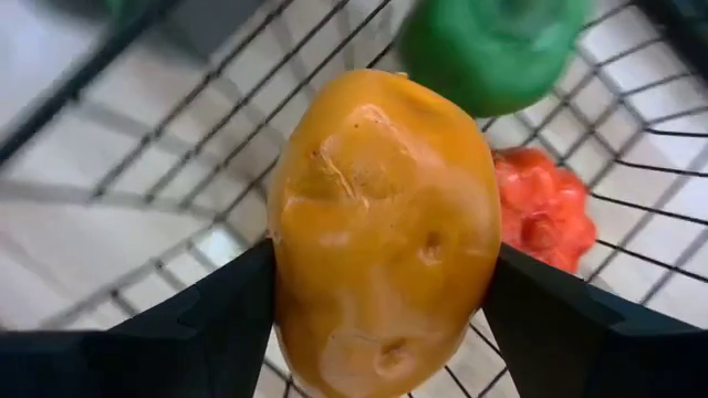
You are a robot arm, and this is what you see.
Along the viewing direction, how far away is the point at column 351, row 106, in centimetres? 8.1 cm or so.
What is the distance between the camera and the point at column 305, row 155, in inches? It's about 3.2 in away.
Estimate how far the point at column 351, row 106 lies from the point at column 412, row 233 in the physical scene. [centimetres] About 3.1 cm.
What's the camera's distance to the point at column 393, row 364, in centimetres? About 8.9 cm.
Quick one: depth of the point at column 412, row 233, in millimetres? I'd say 80 mm.
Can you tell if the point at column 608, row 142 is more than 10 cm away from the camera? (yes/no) Yes.
